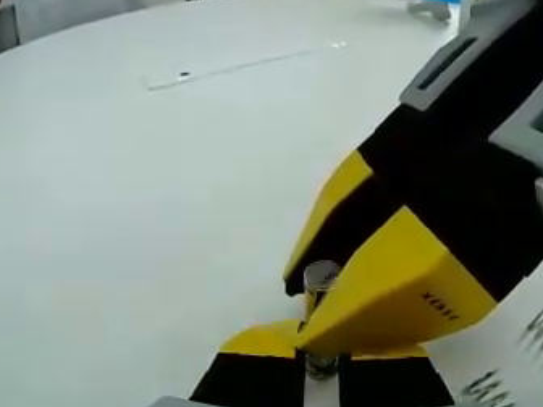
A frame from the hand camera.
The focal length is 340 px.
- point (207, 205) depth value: 8.0 in
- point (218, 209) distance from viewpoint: 7.9 in
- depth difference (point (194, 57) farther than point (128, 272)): 10.0 in
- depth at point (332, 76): 14.1 in
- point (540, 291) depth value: 5.4 in
